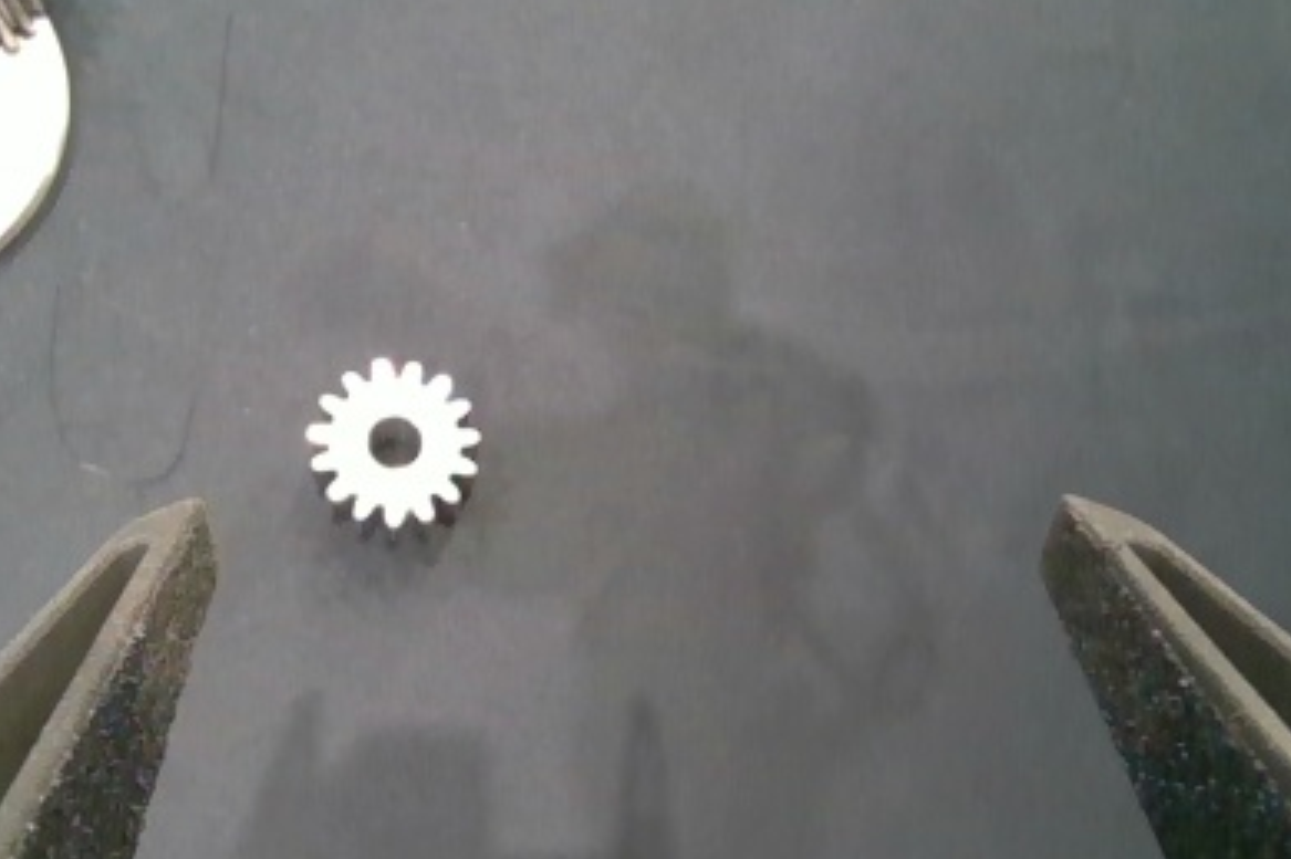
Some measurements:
the smaller gear at (393,436) width estimate (inches): 1.8
range to the smaller gear at (393,436) (inches): 12.9
